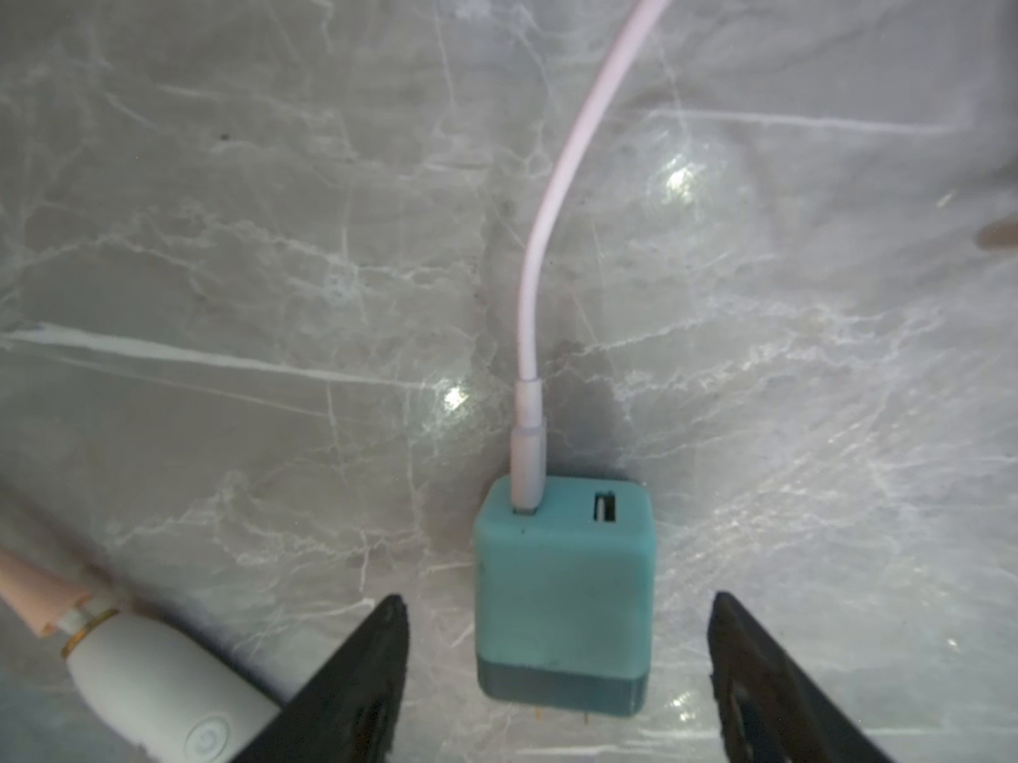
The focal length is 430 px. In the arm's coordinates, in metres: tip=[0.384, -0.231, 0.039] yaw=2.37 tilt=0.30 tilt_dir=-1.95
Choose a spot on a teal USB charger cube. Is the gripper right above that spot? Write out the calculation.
Teal USB charger cube: at (563, 560)
Going straight down, the gripper lands at: (561, 616)
Offset right in the picture ≈ 0.000 m
Offset up in the picture ≈ 0.013 m
Picture right, in the arm's axes = (cos(yaw), sin(yaw)) = (cos(2.37), sin(2.37)) = (-0.717, 0.697)
Picture up, in the arm's axes = (-sin(yaw), cos(yaw)) = (-0.697, -0.717)
Move = offset right × picture right + offset up × picture up = 0.000 × (-0.717, 0.697) + 0.013 × (-0.697, -0.717) = (-0.009, -0.009) m
Target = tip + move = (0.384, -0.231) + (-0.009, -0.009) = (0.375, -0.240) m
Distance to move = √((-0.009)² + (-0.009)²) = 0.013 m
Lined up (within 0.02 m)? 0.013 < 0.02, so yes
